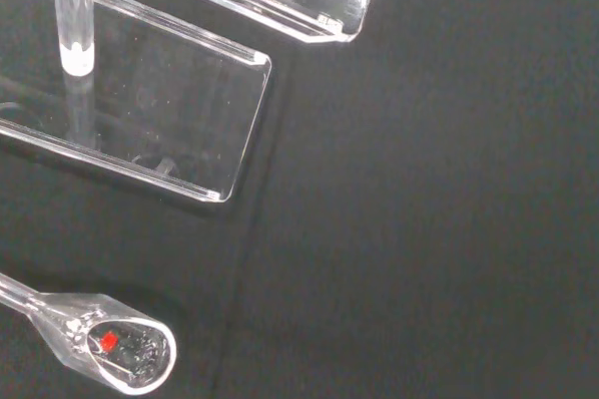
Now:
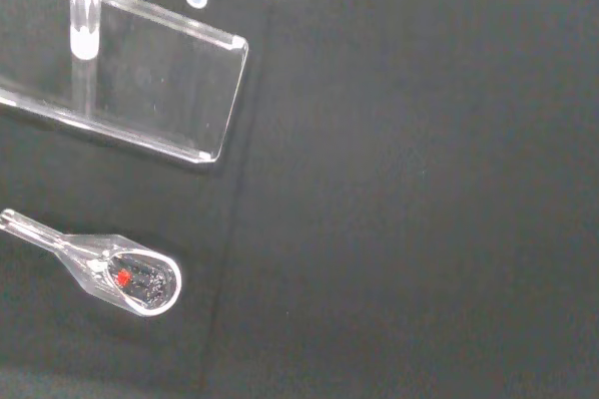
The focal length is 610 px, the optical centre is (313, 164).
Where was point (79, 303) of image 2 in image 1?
[55, 372]
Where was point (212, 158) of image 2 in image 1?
[222, 198]
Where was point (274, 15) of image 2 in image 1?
hidden
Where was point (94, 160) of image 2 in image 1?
[83, 198]
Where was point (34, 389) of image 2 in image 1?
out of view
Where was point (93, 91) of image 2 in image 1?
[86, 114]
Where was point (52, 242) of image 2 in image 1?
[24, 302]
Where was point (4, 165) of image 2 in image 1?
out of view
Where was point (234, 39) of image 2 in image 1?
[256, 55]
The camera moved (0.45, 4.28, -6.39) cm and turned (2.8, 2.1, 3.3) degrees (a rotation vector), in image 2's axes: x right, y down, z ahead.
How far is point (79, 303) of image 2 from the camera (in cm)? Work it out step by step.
Match in image 1: (55, 372)
Lens distortion: small
Corrected for the turn = (55, 372) rotated by (-2.8, -2.1, -3.3) degrees = (37, 425)
Disparity in y = 425 - 303 = 122 px
Pixels from centre = 425 - 164 = 261 px
Depth = (focal length × move down - pixels from centre × move ahead) / disparity = (610 × 4.28 - 261 × (-6.39)) / 122 = (2610.8 - (-1667.79)) / 122 = 4278.59 / 122 = 35.1 cm
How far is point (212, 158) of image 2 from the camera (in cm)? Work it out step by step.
Match in image 1: (222, 198)
Lens distortion: small
Corrected for the turn = (222, 198) rotated by (-2.8, -2.1, -3.3) degrees = (202, 234)
Disparity in y = 234 - 158 = 76 px
Pixels from centre = 234 - 164 = 70 px
Depth = (focal length × move down - pixels from centre × move ahead) / disparity = (610 × 4.28 - 70 × (-6.39)) / 76 = (2610.8 - (-447.3)) / 76 = 3058.1 / 76 = 40.2 cm
